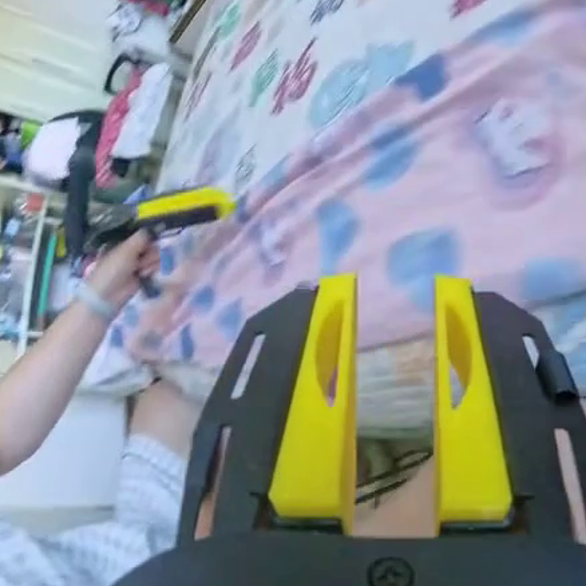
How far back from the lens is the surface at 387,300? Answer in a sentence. The camera's distance to the surface at 387,300 comes out to 26.1 cm.
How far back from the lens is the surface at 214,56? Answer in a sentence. The camera's distance to the surface at 214,56 comes out to 88.5 cm.
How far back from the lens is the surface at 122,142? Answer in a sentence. The camera's distance to the surface at 122,142 comes out to 142.2 cm.
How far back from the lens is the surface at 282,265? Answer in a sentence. The camera's distance to the surface at 282,265 comes out to 37.3 cm.
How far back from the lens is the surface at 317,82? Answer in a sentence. The camera's distance to the surface at 317,82 comes out to 40.7 cm.
